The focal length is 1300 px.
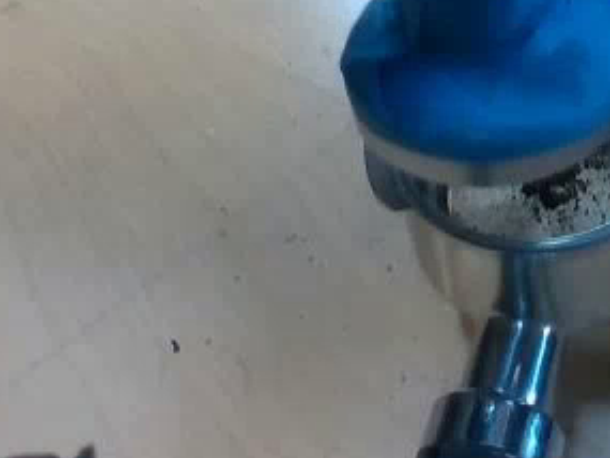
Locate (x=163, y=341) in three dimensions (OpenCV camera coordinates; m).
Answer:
(-0.032, 0.026, 0.312)

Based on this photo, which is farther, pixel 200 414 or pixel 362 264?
pixel 362 264

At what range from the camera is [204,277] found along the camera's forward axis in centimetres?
32.3

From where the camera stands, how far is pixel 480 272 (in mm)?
240

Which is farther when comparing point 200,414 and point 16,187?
point 16,187

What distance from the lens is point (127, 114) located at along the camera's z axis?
0.371 m

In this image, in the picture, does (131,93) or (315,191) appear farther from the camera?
(131,93)

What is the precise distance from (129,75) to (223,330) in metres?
0.103

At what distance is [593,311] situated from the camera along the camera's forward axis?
242 mm

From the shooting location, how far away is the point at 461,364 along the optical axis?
0.952ft

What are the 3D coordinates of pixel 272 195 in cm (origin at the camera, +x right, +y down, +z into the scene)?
(-0.8, -0.9, 33.8)

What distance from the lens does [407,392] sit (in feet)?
0.945

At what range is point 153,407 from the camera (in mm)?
299

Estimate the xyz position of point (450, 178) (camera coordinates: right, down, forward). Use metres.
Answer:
(0.025, -0.009, 0.222)

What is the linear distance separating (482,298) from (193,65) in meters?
0.161

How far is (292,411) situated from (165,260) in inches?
2.34

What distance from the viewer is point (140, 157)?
1.174ft

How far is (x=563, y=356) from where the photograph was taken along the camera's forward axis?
11.27 inches

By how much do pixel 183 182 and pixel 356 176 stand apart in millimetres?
46

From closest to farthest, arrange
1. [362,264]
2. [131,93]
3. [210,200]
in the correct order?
[362,264]
[210,200]
[131,93]

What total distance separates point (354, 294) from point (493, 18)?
113mm

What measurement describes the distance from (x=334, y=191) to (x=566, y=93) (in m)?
0.127

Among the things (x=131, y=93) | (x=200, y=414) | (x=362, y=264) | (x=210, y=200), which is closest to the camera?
(x=200, y=414)
